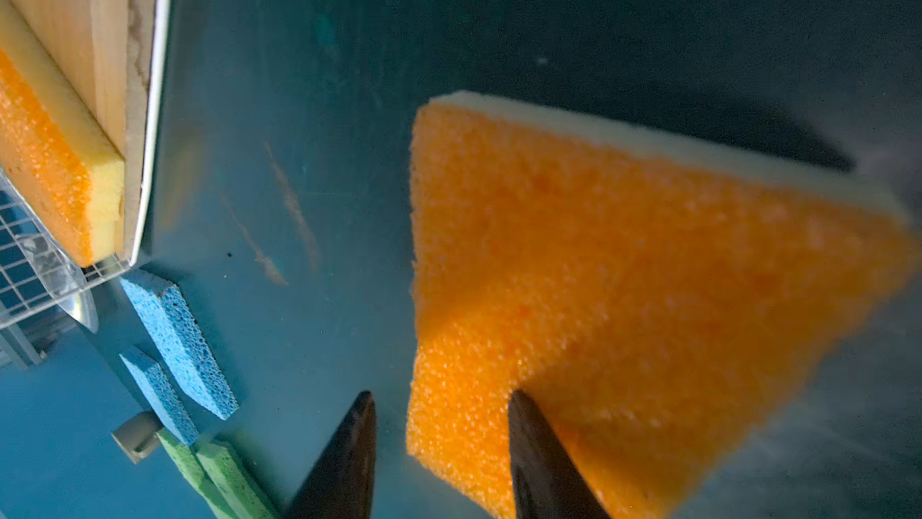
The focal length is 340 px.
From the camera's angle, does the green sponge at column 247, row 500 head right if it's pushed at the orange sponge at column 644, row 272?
yes

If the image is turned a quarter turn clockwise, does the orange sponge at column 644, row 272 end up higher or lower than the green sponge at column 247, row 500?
lower

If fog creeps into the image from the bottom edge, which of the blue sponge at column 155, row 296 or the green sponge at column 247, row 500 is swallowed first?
the green sponge

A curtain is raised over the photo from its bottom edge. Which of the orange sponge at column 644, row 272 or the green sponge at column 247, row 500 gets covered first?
the green sponge

